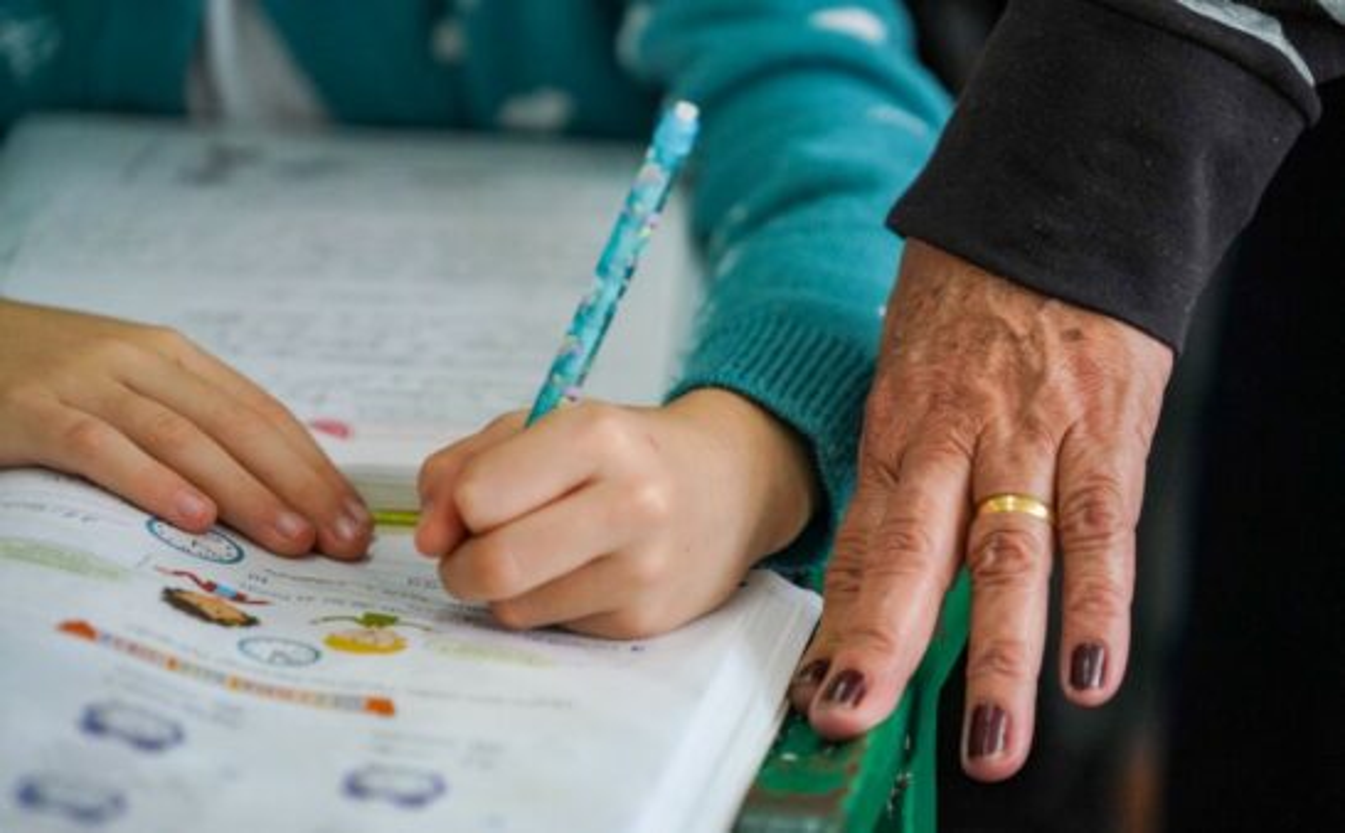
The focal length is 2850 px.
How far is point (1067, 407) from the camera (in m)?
0.769
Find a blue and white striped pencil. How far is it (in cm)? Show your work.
Location: (619, 257)
Edges: (533, 422), (690, 104)
Size in the image = √((690 − 533)² + (422 − 104)²) = 355 px
Real size ≈ 9.4 cm
Distance from the camera = focal length × real size / size in the image = 2850 × 9.4 / 355 = 75.5 cm
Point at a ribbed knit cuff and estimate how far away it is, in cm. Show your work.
Location: (796, 398)
Edges: (762, 306), (828, 550)
Size in the image = √((828 − 762)² + (550 − 306)²) = 253 px
Real size ≈ 7.2 cm
Distance from the camera = focal length × real size / size in the image = 2850 × 7.2 / 253 = 81.1 cm
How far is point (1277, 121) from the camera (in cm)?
80.7
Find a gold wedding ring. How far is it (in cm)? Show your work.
Location: (1016, 506)
Edges: (979, 503), (1053, 513)
Size in the image = √((1053 − 979)² + (513 − 503)²) = 75 px
Real size ≈ 2.0 cm
Distance from the camera = focal length × real size / size in the image = 2850 × 2.0 / 75 = 76.0 cm
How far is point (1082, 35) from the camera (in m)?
0.801
